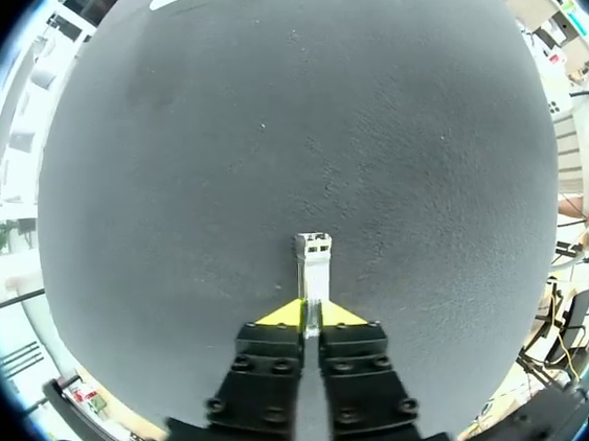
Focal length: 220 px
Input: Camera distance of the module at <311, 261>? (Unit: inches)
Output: 3.9 inches
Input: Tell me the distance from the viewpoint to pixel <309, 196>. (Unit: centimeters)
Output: 11.1 centimeters
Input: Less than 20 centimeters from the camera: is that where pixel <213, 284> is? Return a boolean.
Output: true
